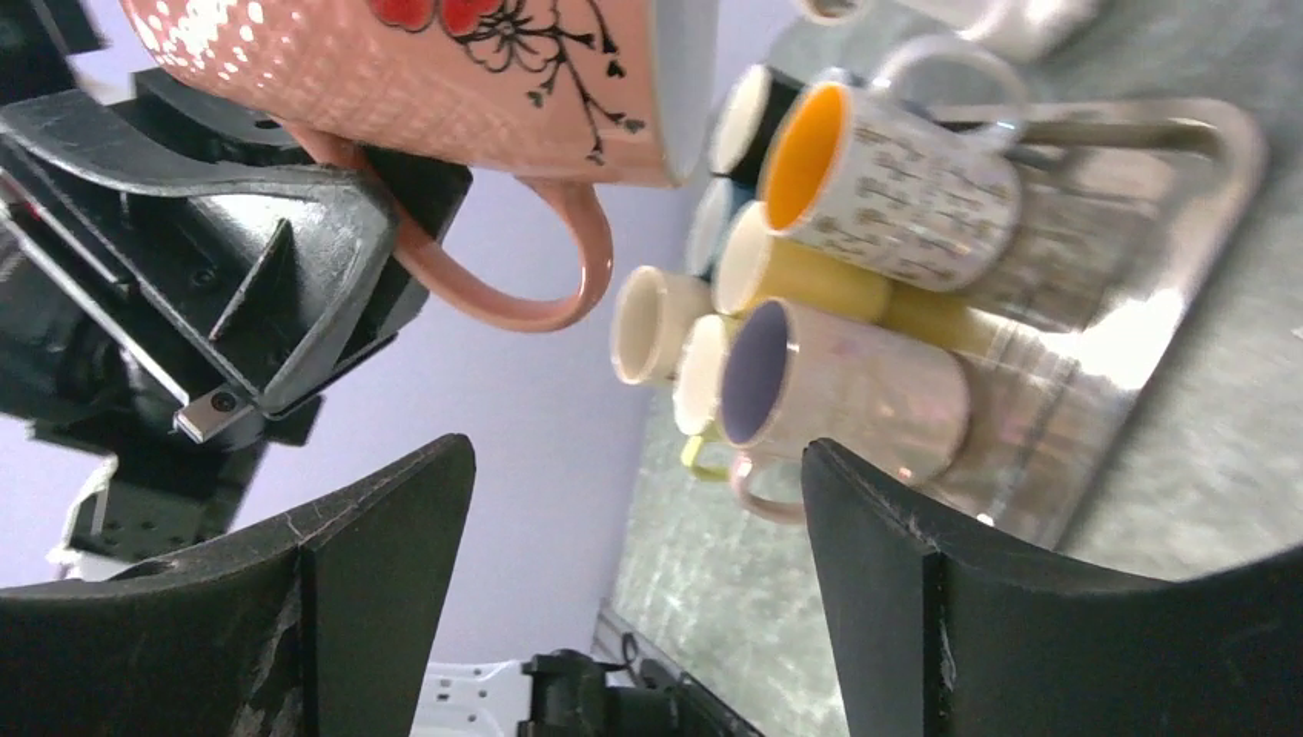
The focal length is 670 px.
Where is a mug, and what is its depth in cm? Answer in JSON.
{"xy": [888, 191], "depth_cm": 33.8}
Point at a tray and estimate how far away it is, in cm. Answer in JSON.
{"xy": [1165, 157], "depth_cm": 29.6}
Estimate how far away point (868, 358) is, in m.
0.344
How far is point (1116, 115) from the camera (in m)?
0.318
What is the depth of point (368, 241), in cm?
14.4
